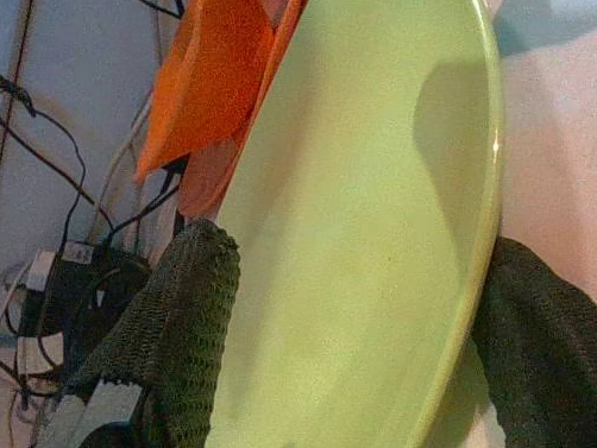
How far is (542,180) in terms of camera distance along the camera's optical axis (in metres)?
0.109

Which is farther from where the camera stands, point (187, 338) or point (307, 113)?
point (307, 113)

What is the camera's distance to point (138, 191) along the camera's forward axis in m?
0.589

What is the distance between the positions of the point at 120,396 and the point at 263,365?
14.5cm

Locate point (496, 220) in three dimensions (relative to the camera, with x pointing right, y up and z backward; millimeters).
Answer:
(37, 1, -90)

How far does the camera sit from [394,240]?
0.146m

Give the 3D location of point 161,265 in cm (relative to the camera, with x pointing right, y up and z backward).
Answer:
(-2.4, -0.8, -8.6)

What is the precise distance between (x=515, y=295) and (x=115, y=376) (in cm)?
6.3

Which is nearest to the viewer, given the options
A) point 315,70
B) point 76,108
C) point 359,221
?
point 359,221

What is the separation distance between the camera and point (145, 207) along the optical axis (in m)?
0.578

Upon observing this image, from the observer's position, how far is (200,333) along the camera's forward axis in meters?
0.080

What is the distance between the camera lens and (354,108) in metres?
0.199

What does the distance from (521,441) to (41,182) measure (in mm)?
609

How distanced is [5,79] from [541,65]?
49.8 cm

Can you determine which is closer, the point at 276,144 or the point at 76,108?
the point at 276,144

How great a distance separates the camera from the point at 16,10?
1.555 feet

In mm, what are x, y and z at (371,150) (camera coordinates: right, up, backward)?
(27, 27, -178)

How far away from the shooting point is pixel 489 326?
3.34 inches

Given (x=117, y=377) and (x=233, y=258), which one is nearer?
(x=117, y=377)

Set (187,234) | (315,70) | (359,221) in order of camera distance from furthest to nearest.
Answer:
(315,70) → (359,221) → (187,234)

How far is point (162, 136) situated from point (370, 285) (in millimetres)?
195

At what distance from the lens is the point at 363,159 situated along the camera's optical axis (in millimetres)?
183

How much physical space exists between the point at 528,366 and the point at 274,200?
0.182 metres
